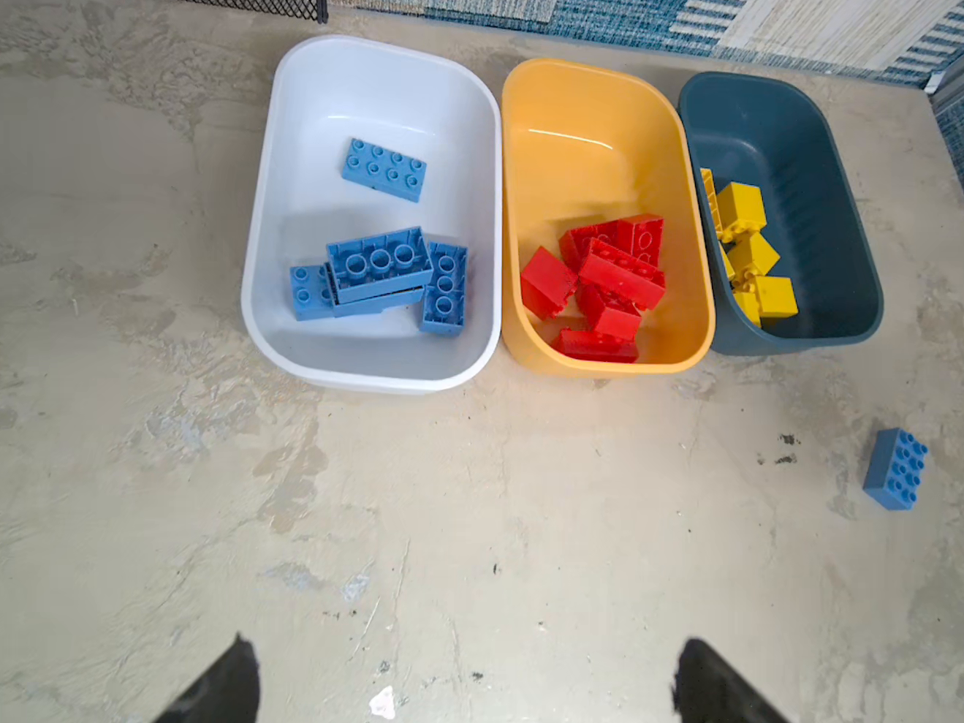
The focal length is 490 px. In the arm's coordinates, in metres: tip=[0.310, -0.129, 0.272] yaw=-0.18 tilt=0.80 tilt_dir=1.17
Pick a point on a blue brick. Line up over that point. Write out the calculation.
Blue brick: pixel (380, 168)
Spot straight below the gripper: (375, 583)
Gap right in the picture ≈ -0.013 m
Gap up in the picture ≈ 0.294 m
Picture right, in the arm's axes = (cos(yaw), sin(yaw)) = (cos(-0.18), sin(-0.18)) = (0.984, -0.179)
Picture up, in the arm's axes = (-sin(yaw), cos(yaw)) = (0.179, 0.984)
Move = gap right × picture right + gap up × picture up = -0.013 × (0.984, -0.179) + 0.294 × (0.179, 0.984) = (0.040, 0.292) m
Goal = tip + move = (0.310, -0.129) + (0.040, 0.292) = (0.350, 0.163) m
Distance to move = √(0.040² + 0.292²) = 0.295 m
Already lined up (within 0.02 m)? 0.295 ≥ 0.02, so no
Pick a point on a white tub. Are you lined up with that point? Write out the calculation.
White tub: pixel (389, 95)
Spot straight below the gripper: (375, 583)
Gap right in the picture ≈ -0.010 m, after correcting for the viewing angle (in raw pixels, the point is right of the landing spot)
Gap up in the picture ≈ 0.346 m
Picture right, in the arm's axes = (cos(yaw), sin(yaw)) = (cos(-0.18), sin(-0.18)) = (0.984, -0.179)
Picture up, in the arm's axes = (-sin(yaw), cos(yaw)) = (0.179, 0.984)
Move = gap right × picture right + gap up × picture up = -0.010 × (0.984, -0.179) + 0.346 × (0.179, 0.984) = (0.052, 0.342) m
Goal = tip + move = (0.310, -0.129) + (0.052, 0.342) = (0.362, 0.213) m
Distance to move = √(0.052² + 0.342²) = 0.346 m
Lined up (within 0.02 m)? 0.346 ≥ 0.02, so no
